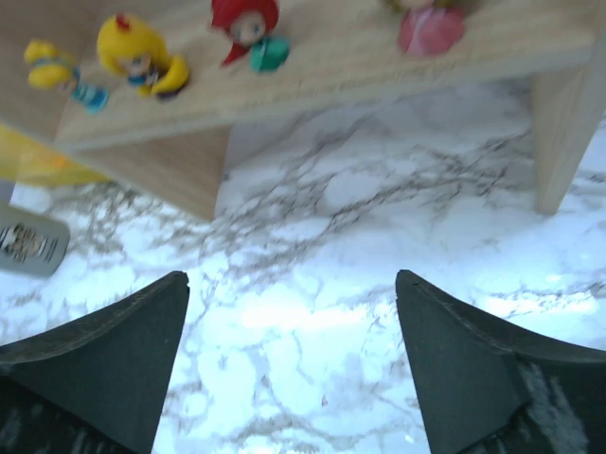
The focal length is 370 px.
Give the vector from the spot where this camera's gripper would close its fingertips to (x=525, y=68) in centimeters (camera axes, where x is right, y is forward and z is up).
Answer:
(10.5, 1.7, 9.2)

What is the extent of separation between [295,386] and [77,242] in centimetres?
45.4

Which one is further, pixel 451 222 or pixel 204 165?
pixel 204 165

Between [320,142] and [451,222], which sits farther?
[320,142]

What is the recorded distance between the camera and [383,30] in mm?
199

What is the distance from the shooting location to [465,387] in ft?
0.276

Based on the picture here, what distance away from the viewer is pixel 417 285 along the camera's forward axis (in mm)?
122

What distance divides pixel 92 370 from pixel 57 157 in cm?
54.2

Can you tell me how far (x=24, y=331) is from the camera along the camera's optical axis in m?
0.599

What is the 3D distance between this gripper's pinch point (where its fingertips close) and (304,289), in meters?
0.264

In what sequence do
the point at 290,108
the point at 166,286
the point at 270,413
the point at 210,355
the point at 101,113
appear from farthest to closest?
the point at 210,355
the point at 270,413
the point at 101,113
the point at 290,108
the point at 166,286

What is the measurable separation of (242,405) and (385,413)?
6.13 inches

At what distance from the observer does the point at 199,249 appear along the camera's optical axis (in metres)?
0.491

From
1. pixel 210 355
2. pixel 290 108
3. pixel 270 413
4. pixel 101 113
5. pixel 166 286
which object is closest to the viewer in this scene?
pixel 166 286

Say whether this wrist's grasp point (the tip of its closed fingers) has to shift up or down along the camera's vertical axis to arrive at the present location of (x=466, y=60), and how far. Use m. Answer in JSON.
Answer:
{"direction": "up", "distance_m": 0.099}

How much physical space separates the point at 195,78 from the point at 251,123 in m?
0.268

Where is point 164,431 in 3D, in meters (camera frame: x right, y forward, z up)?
(-0.166, 0.431, -0.238)

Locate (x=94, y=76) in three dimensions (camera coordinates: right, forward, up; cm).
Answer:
(-18.2, 31.7, 13.2)

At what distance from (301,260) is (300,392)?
0.139 meters

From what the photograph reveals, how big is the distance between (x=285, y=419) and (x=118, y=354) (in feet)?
1.068

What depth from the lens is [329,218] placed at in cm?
42.2

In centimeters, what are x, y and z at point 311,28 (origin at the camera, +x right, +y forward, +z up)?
(0.4, 22.2, 12.0)

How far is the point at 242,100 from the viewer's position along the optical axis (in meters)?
0.229

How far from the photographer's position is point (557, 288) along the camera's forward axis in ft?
1.018

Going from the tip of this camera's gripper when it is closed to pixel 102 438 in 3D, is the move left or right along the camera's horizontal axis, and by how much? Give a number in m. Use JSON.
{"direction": "left", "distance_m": 0.041}

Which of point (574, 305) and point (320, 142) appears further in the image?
point (320, 142)

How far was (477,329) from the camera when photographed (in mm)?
85
